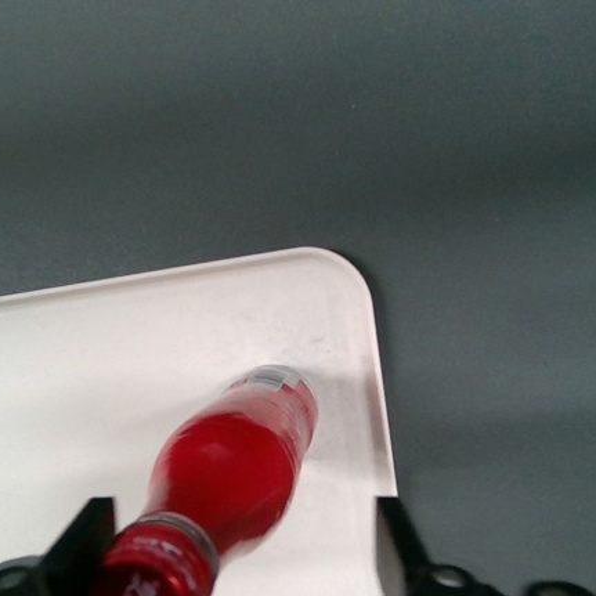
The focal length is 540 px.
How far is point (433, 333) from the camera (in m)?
0.288
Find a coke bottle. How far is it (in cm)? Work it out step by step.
Position in the image: (227, 469)
Opposite edges: (152, 475), (255, 544)
Size in the image = √((255 − 152)² + (544 − 475)²) = 124 px
Real size ≈ 3.7 cm
Depth = focal length × real size ÷ size in the image = 540 × 3.7 ÷ 124 = 16.1 cm
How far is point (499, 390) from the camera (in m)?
0.287
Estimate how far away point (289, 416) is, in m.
0.220
